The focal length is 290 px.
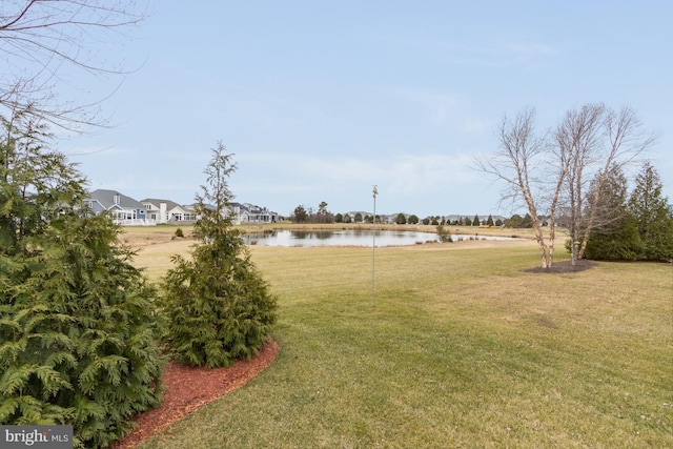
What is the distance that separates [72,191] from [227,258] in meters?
2.01

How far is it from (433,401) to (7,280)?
4000 mm

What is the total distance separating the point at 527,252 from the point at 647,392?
19362 mm

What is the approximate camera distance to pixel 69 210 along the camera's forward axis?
2551 mm

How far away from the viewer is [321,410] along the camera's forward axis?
3078 millimetres

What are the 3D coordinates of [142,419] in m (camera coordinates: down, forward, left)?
(1.89, 2.84, 1.88)

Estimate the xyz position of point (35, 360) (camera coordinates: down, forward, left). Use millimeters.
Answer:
(952, 2051, 2115)

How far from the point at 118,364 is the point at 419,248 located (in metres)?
25.1

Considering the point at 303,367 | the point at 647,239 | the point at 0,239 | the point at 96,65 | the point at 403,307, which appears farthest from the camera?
the point at 647,239

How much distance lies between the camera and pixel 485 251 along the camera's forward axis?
21906mm

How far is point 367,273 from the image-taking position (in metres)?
12.5

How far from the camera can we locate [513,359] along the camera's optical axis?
4520 mm

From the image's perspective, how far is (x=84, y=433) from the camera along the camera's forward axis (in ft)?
7.20

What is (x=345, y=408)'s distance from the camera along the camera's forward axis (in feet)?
10.2

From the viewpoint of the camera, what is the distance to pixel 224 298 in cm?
395

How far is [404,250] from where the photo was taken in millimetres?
23750

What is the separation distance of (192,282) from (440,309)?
5.72m

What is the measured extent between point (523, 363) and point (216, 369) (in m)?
4.44

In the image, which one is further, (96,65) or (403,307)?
(403,307)

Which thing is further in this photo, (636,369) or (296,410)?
(636,369)

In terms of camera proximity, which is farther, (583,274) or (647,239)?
(647,239)

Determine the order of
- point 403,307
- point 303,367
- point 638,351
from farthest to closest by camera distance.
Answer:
point 403,307 > point 638,351 > point 303,367

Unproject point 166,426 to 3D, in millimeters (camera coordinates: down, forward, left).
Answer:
(1926, 2787, 1620)
